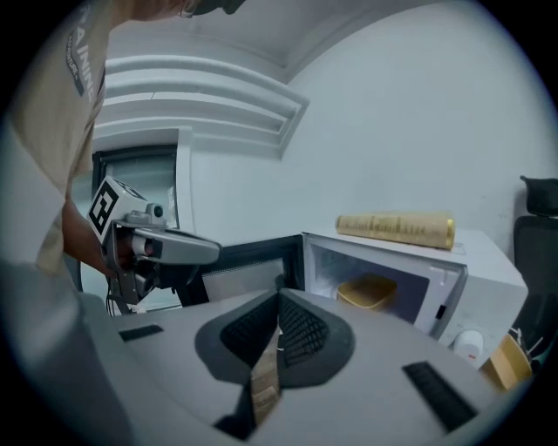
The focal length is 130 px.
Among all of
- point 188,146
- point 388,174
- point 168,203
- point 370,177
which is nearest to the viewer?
point 388,174

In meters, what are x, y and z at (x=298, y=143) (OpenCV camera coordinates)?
(0.181, -0.753, 1.140)

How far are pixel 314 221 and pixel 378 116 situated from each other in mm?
888

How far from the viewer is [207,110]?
0.873 meters

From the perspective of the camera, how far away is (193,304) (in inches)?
10.19

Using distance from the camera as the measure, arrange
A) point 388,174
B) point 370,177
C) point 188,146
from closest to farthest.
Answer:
1. point 388,174
2. point 370,177
3. point 188,146

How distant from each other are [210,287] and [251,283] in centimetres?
10.5

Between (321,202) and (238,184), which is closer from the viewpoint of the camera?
(321,202)

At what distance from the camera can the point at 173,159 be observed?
1.024 m

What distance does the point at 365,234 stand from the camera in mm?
218

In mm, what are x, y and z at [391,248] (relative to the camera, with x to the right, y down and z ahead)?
(167, 40, 158)

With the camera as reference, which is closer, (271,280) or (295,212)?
(271,280)

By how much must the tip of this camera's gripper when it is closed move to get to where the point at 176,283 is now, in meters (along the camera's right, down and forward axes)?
(-0.142, 0.036, 0.045)

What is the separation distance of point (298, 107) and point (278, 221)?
1.216 metres

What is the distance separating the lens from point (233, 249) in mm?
290

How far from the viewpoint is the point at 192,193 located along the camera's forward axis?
0.959m

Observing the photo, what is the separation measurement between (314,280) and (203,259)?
0.340m

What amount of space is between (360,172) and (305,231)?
65.8cm

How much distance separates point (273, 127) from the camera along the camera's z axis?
4.366 ft

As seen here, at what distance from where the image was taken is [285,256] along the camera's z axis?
0.354m

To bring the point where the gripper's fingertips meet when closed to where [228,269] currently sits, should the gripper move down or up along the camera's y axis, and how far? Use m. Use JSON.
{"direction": "down", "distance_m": 0.064}

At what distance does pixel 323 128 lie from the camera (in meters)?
0.886

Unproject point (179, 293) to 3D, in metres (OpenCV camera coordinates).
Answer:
(-0.236, 0.169, 0.241)

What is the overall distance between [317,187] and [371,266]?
0.767 m

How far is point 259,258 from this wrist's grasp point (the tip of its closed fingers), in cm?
22.7

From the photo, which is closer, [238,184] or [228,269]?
[228,269]

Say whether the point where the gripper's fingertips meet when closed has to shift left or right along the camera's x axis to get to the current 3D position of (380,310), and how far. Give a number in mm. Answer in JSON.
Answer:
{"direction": "right", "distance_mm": 255}
